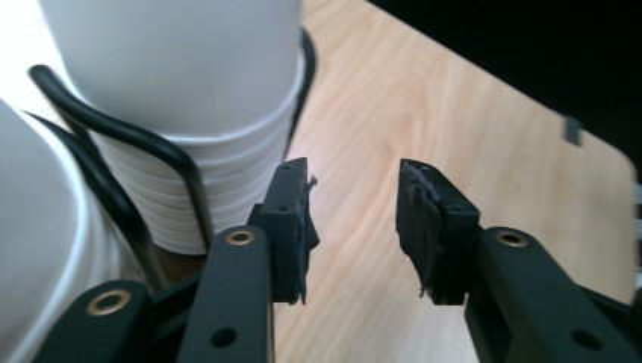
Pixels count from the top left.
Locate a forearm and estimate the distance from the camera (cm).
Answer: Not in the image
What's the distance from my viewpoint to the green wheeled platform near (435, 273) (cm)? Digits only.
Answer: No green wheeled platform in view
Estimate the camera's range to the nested rims near (220, 189). In cm, please. Digits only.
Answer: 14.1
